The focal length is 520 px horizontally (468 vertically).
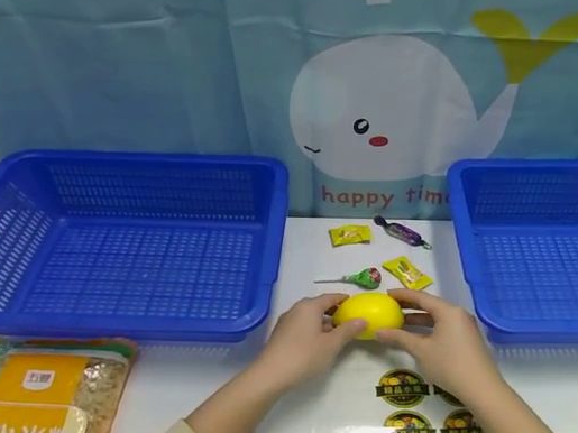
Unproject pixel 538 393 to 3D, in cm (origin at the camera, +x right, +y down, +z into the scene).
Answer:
(28.1, 22.2, 55.2)

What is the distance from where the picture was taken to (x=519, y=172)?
64.1cm

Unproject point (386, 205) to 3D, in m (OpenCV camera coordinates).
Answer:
(0.133, -0.016, 0.698)

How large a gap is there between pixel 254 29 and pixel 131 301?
364 millimetres

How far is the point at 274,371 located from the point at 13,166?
0.453 meters

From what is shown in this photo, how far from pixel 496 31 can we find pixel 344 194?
0.279 metres

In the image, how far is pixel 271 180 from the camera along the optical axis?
25.16 inches

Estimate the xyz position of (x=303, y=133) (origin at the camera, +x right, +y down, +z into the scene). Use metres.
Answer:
(0.018, -0.107, 0.615)

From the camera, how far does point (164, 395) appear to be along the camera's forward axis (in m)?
0.558

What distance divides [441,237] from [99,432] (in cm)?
46.6

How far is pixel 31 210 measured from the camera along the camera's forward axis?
69.1cm

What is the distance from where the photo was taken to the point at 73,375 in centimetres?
53.2

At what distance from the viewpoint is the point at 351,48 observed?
528 mm

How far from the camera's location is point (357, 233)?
678 millimetres

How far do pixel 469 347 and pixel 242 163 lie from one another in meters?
0.352

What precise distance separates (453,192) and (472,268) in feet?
0.386

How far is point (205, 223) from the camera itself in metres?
0.720

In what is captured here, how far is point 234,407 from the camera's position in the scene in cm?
41.9
